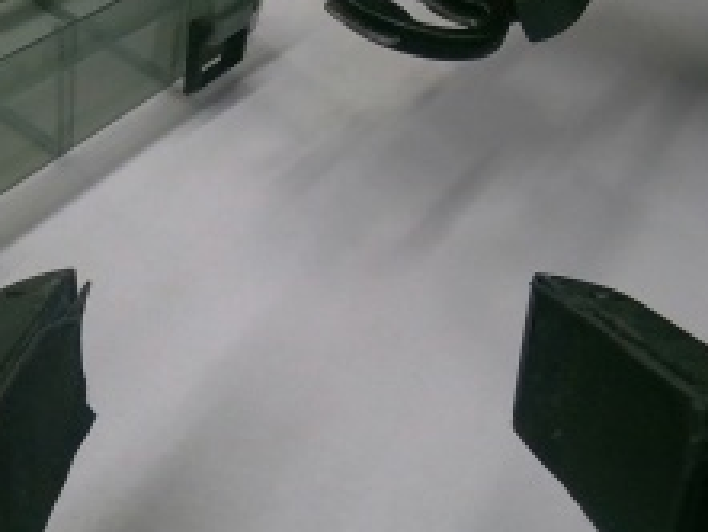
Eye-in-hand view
How far is point <405, 27> from point <325, 75>? Report lengths in centimeters. Number only.
8.7

which is nearer, point <405, 27> or point <616, 136>
point <405, 27>

Estimate, in the real 3D scene, the distance from point <225, 136> to point <526, 126>. Report lengths in centimeters. Number only.
11.6

quick check: point <197, 267> or point <526, 126> closer to cam?
point <197, 267>

Estimate how far from the lens point <328, 65> is. Report lengths in centimeters. Number only.
25.7

How far from the camera would you say point <225, 136> is? Report lengths in centimeters. Number only.
21.3

Estimate the camera's range to point <325, 75>. Report lengths in centimeters. Number only.
25.2

